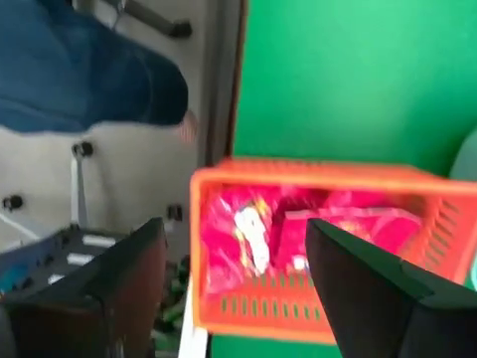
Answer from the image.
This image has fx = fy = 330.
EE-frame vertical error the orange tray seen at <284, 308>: 4 inches down.
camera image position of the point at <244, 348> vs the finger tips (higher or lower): Lower.
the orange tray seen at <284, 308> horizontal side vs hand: Right.
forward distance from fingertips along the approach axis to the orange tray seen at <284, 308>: 3 inches.
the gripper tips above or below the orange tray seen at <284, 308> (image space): Above.
